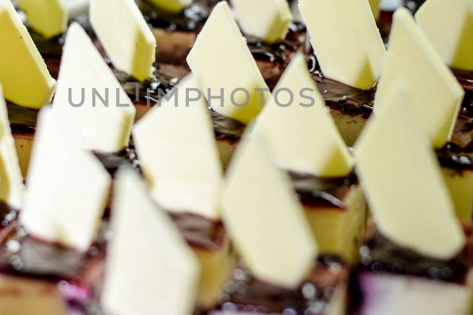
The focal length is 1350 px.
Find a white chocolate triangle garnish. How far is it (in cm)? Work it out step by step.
Position in the image: (406, 180)
Endpoints: (386, 94), (435, 257)
Apparent size = sqrt((435 - 386)^2 + (257 - 94)^2) = 170 px
Real size ≈ 4.5 cm
Distance from the camera = focal length * real size / apparent size = 1350 * 4.5 / 170 = 35.7 cm
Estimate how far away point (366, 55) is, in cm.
43.2
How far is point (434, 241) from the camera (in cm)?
36.5
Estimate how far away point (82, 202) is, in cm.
36.0
